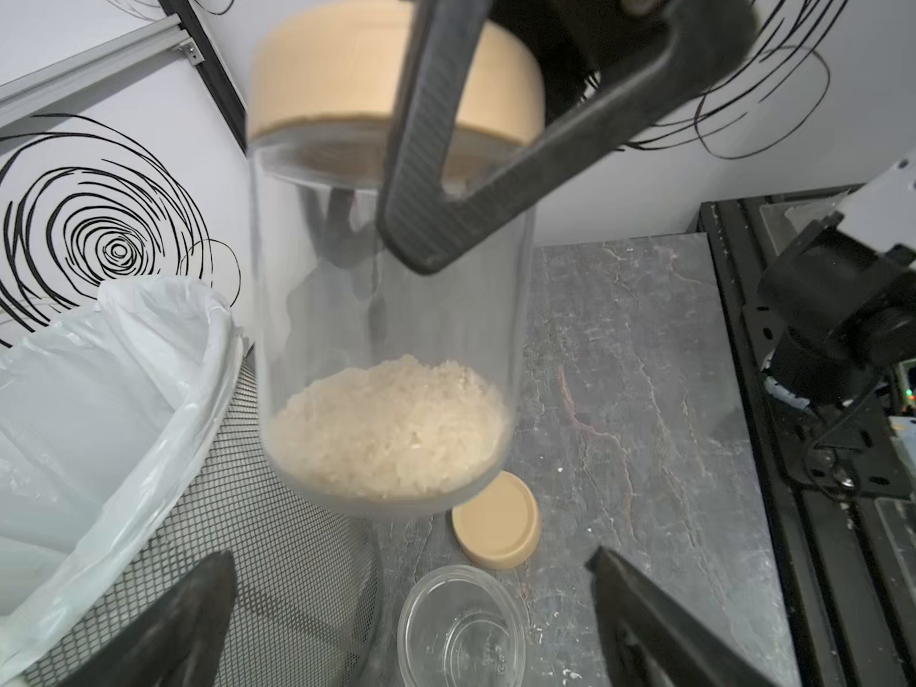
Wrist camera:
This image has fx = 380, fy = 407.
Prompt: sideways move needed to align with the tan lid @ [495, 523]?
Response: right by 8.0 centimeters

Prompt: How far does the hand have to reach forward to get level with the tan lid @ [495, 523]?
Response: 18.7 centimeters

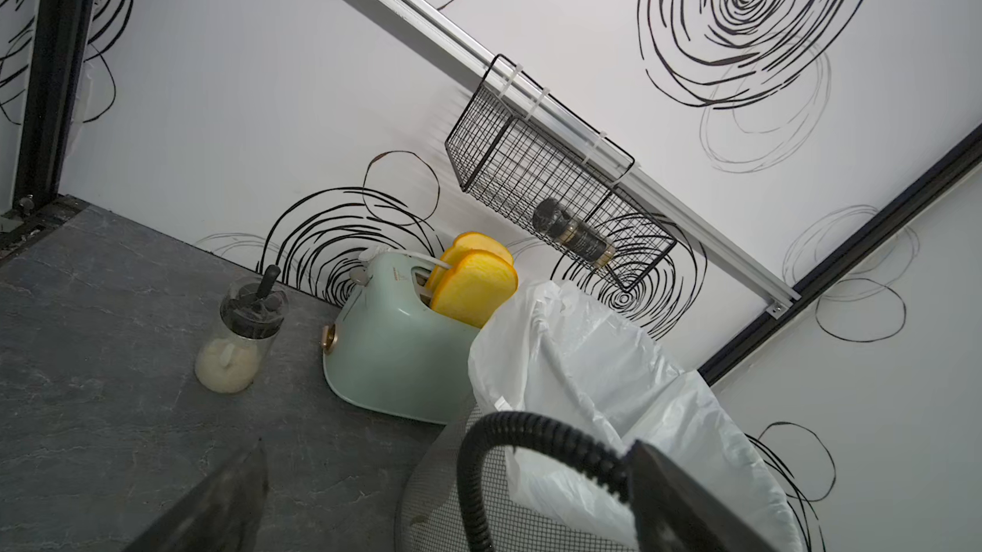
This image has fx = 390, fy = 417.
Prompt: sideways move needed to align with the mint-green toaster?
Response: left by 5.6 centimeters

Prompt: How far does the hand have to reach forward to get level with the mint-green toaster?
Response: 28.8 centimeters

